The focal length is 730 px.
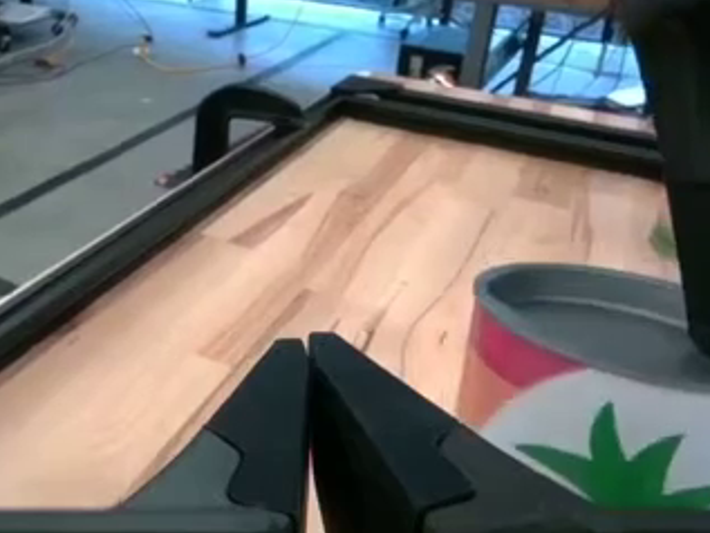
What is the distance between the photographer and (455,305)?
1.460 ft

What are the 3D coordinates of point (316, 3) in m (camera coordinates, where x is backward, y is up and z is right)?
(-4.913, 1.799, -0.268)

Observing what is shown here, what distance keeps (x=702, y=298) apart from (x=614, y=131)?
1.946 feet

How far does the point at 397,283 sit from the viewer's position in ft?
1.51

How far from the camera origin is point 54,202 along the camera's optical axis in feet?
7.75

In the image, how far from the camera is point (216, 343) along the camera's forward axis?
14.89 inches

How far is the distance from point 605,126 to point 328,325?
43.6 cm

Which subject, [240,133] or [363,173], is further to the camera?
[240,133]

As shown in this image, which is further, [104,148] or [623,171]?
[104,148]

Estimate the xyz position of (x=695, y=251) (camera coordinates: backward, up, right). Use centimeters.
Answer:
(-17.1, 0.3, 7.2)

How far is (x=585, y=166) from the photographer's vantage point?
0.69m

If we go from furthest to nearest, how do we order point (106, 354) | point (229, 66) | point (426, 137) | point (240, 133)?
point (229, 66), point (426, 137), point (240, 133), point (106, 354)

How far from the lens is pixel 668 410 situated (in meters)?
0.13

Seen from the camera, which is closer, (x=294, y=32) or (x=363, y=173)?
(x=363, y=173)

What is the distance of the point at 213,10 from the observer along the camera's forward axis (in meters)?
5.02

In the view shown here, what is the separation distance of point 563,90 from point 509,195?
272.8 cm

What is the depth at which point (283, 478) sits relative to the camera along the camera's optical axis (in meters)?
0.06

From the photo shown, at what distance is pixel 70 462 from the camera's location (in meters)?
0.29

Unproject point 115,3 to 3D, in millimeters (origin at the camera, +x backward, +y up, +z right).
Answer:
(-4941, 1893, -1715)

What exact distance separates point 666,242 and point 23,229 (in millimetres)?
2071

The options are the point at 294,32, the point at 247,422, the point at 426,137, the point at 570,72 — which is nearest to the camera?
the point at 247,422

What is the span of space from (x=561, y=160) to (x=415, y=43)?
231.5cm

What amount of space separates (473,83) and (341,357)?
206.1 cm
